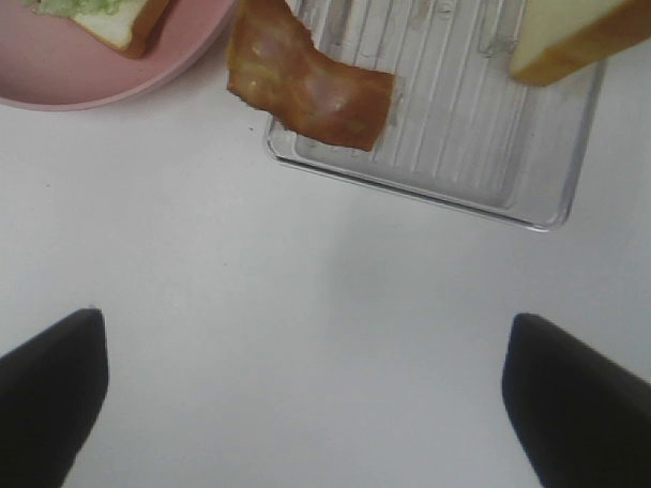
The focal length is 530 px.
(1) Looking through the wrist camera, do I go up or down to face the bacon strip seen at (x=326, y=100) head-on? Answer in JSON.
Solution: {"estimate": "up"}
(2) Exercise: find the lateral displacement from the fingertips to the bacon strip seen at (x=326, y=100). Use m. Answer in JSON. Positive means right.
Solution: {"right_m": 0.012}
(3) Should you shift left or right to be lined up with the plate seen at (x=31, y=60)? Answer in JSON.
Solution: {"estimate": "left"}
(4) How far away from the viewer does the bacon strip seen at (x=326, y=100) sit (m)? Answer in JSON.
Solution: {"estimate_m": 0.274}
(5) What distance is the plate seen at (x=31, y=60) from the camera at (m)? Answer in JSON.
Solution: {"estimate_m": 0.287}
